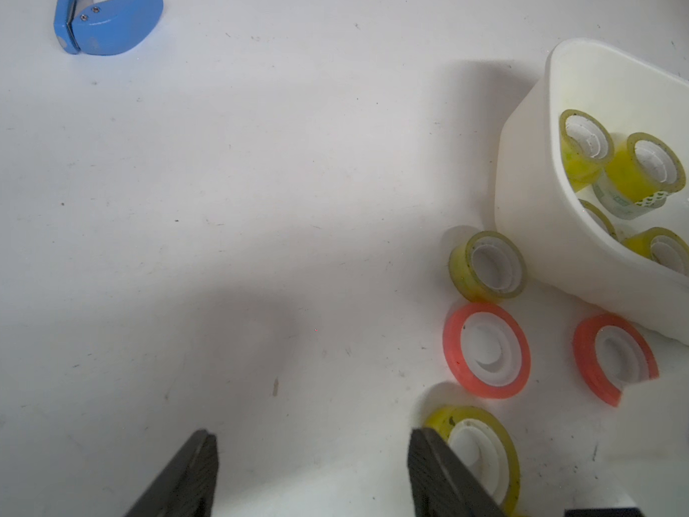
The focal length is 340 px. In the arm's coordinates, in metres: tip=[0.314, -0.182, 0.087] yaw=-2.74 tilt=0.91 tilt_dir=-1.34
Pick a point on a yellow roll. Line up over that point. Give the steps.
Yellow roll: pixel (469, 429)
Going straight down, the gripper lands at: (280, 429)
Offset right in the image: about 0.095 m
Offset up in the image: about 0.000 m
Image right, in the arm's axes = (cos(yaw), sin(yaw)) = (cos(-2.74), sin(-2.74)) = (-0.920, -0.391)
Image up, in the arm's axes = (-sin(yaw), cos(yaw)) = (0.391, -0.920)
Move = offset right * image right + offset up * image up = 0.095 * (-0.920, -0.391) + 0.000 * (0.391, -0.920) = (-0.087, -0.037) m
Target = tip + move = (0.314, -0.182) + (-0.087, -0.037) = (0.227, -0.219) m
Length of the move = sqrt((-0.087)^2 + (-0.037)^2) = 0.095 m
Lined up before moving (within 0.02 m)? 0.095 >= 0.02, so no
